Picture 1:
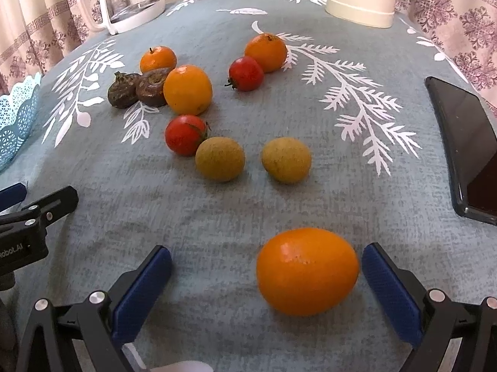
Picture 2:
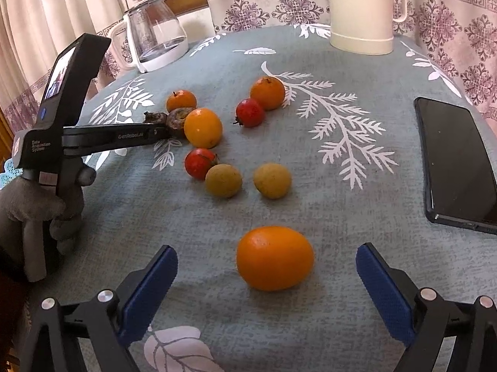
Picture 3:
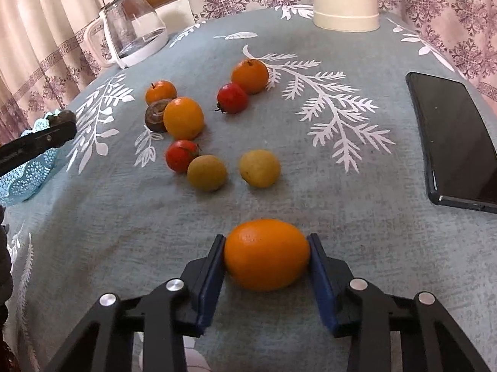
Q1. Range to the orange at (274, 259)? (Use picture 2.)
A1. About 110 mm from the camera.

